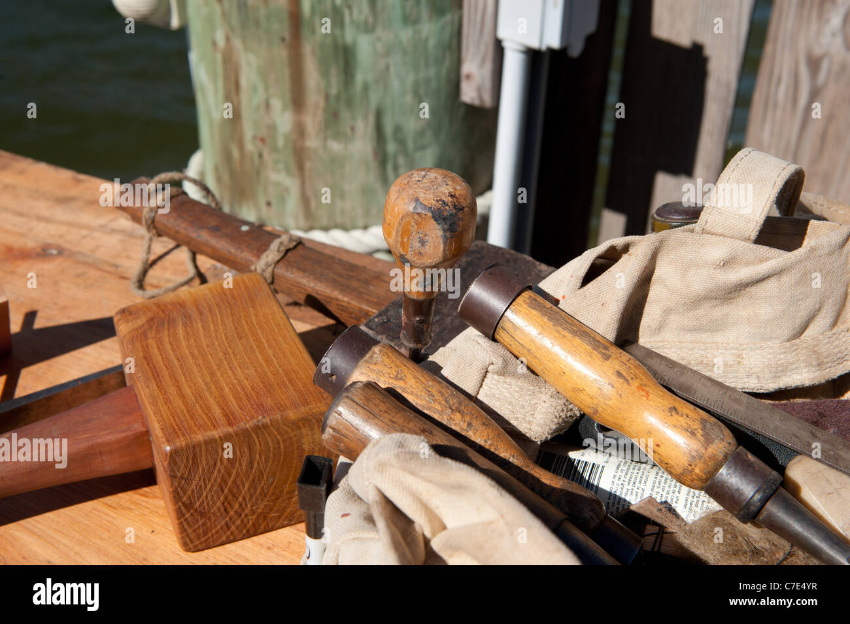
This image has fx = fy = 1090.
> will need to grip the oak mallet block, how wide is it
Measure in millimeters.
98 millimetres
> Which is at a greater distance from the camera, the white pipe or the wooden handle tool at (x=466, y=425)?
the white pipe
> I'd like the distance from the camera to the canvas tool bag at (x=429, y=513). Measure in millimeters.
495 millimetres
